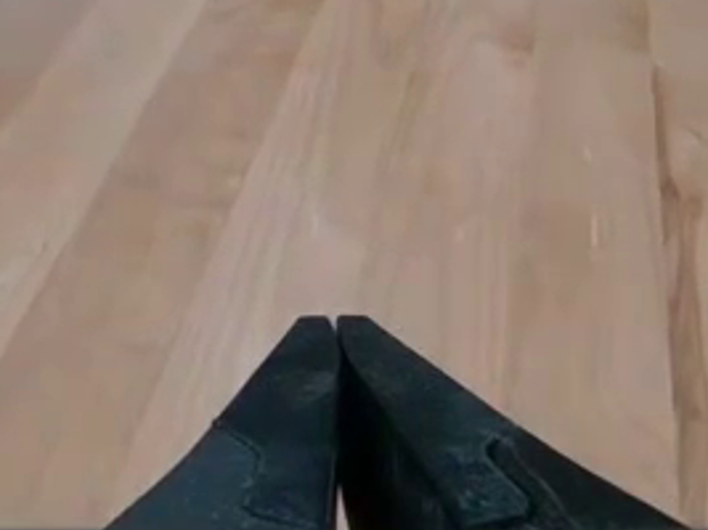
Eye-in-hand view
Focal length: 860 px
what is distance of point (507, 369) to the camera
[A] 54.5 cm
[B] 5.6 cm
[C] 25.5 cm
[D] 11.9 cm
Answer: [C]
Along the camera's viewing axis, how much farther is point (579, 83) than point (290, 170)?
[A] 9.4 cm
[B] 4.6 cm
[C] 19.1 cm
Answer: [B]
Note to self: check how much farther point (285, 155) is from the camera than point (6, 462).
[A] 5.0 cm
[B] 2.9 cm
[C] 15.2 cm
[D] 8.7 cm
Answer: [D]
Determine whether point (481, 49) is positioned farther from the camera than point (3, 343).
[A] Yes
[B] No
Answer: [A]
